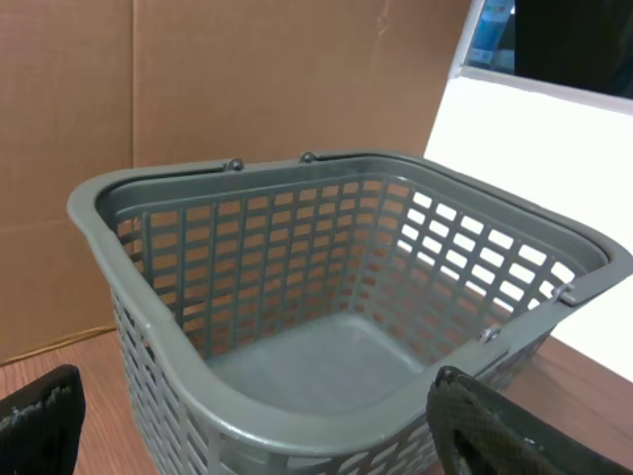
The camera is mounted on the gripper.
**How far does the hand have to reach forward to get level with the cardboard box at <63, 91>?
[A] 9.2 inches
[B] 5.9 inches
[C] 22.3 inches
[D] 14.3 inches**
[D] 14.3 inches

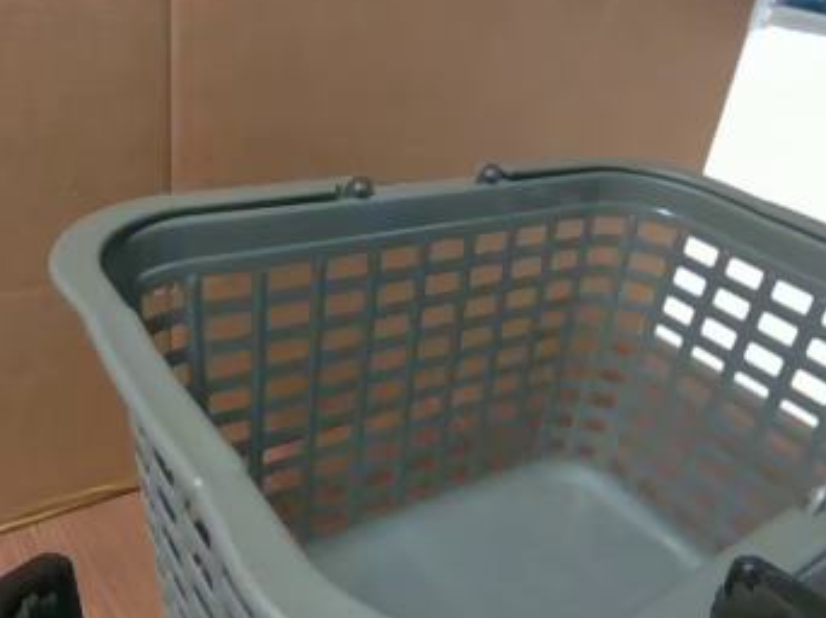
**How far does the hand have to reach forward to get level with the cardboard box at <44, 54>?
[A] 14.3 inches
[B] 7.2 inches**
[A] 14.3 inches

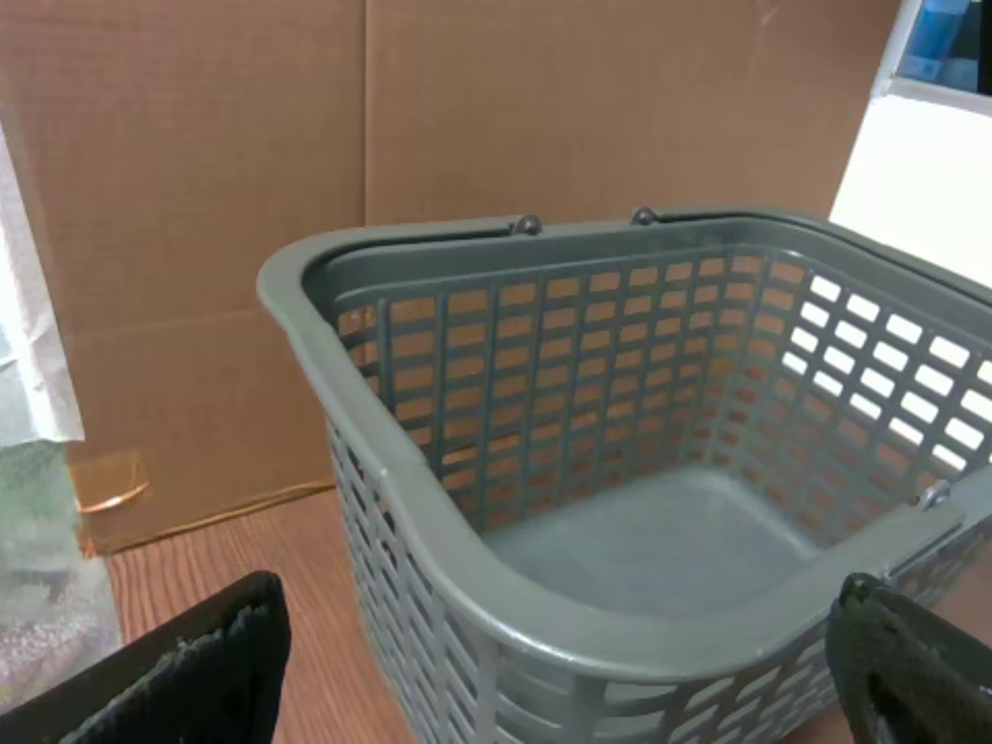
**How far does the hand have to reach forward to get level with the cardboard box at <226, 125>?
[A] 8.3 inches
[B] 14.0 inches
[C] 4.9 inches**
[B] 14.0 inches

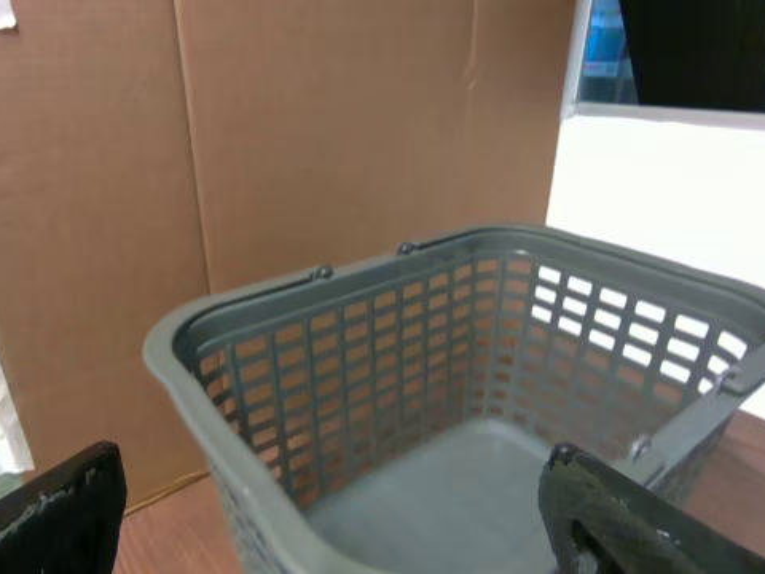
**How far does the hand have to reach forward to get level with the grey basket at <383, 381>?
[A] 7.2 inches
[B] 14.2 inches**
[B] 14.2 inches

